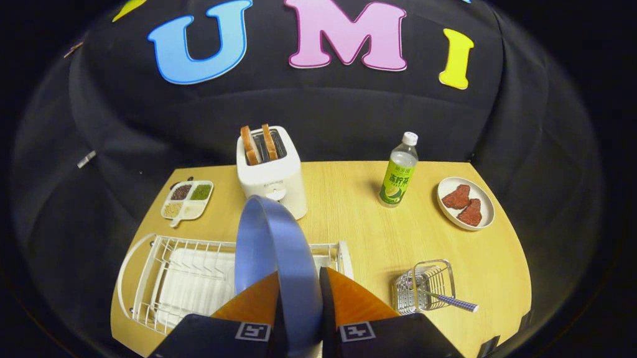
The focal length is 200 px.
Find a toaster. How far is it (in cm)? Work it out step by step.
Pixel: (271, 179)
Edges: (239, 179), (300, 170)
Span in pixels = sqrt((300 - 239)^2 + (179 - 170)^2) = 62 px
Actual span: about 11.1 cm
Distance from the camera = focal length * actual span / span in pixels = 200 * 11.1 / 62 = 35.8 cm
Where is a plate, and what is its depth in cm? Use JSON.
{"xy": [448, 184], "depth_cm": 49.7}
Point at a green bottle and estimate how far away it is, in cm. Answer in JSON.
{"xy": [404, 158], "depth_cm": 38.3}
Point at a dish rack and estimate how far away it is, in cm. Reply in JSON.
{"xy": [186, 284], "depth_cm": 32.5}
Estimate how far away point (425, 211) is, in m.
0.45
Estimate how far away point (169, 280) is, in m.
0.33
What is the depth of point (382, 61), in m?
0.45
